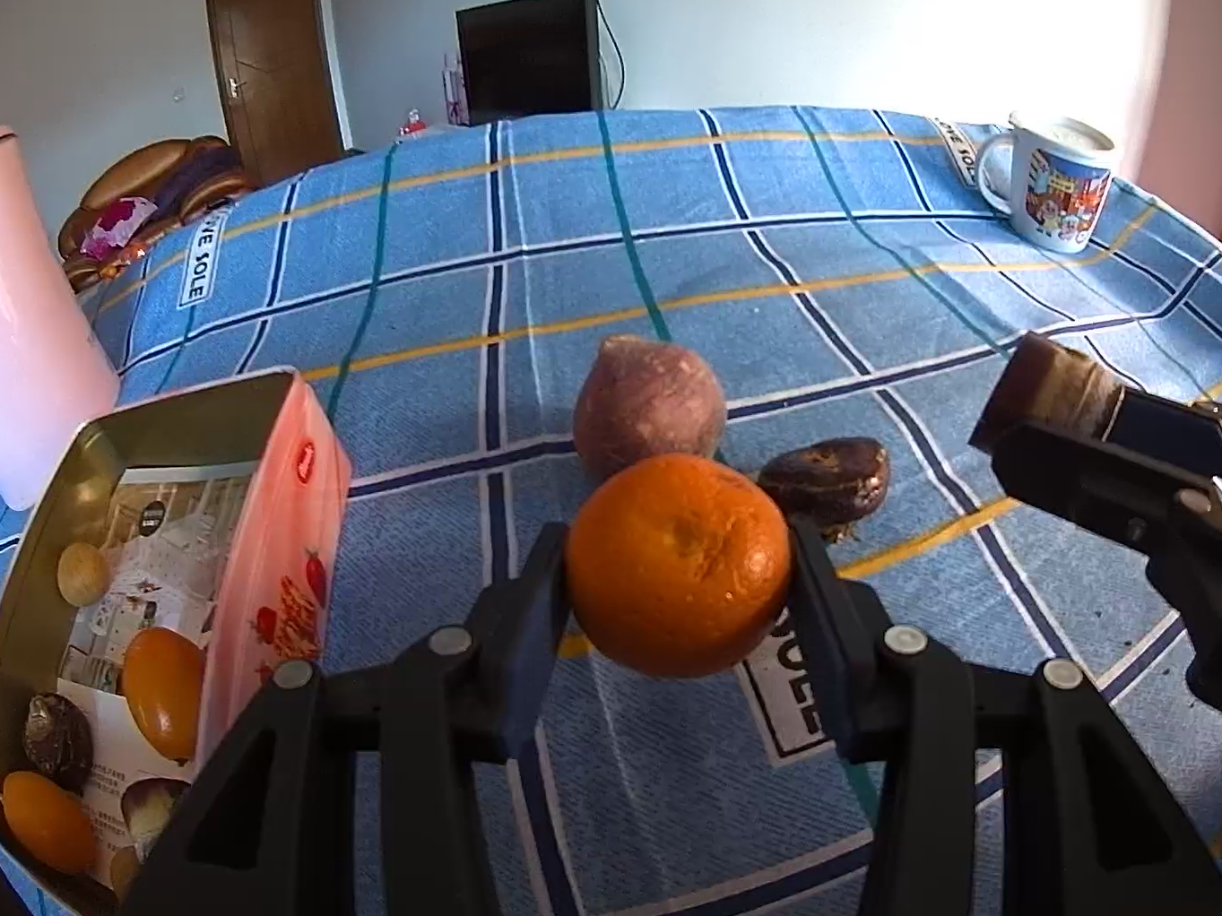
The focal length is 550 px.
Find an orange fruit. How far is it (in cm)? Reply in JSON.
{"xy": [680, 554], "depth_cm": 9.3}
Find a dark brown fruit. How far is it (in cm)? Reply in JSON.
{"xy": [835, 481], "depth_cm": 15.0}
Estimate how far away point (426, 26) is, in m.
2.012
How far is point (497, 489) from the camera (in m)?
0.179
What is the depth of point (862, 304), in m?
0.269
